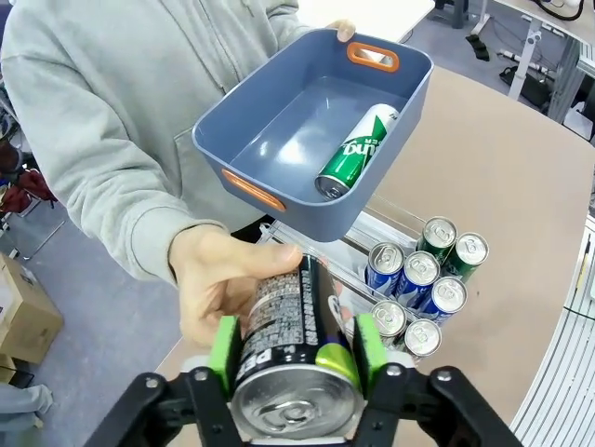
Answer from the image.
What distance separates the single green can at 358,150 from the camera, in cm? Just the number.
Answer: 34.4
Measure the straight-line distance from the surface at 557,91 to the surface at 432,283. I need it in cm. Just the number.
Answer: 195.8
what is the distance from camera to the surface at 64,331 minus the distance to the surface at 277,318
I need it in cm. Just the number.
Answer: 146.6
